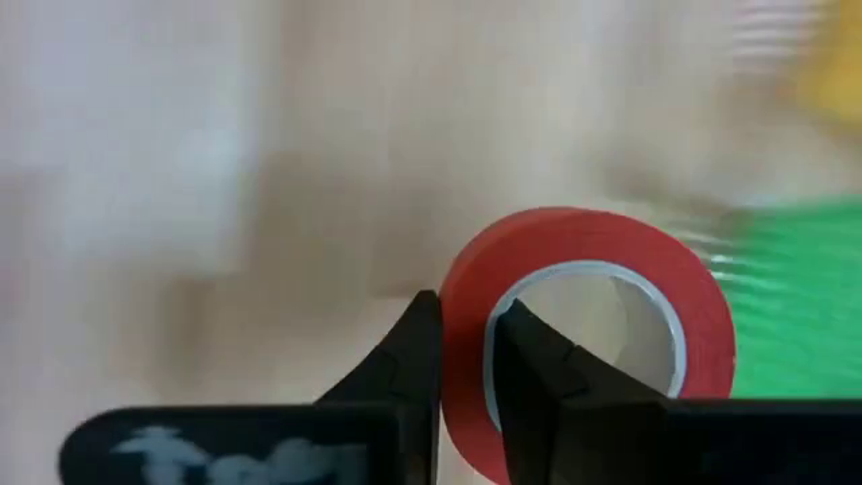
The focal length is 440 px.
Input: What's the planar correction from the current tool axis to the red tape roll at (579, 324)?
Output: right 4.2 centimeters, down 2.4 centimeters
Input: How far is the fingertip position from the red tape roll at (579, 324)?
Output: ~6.0 centimeters
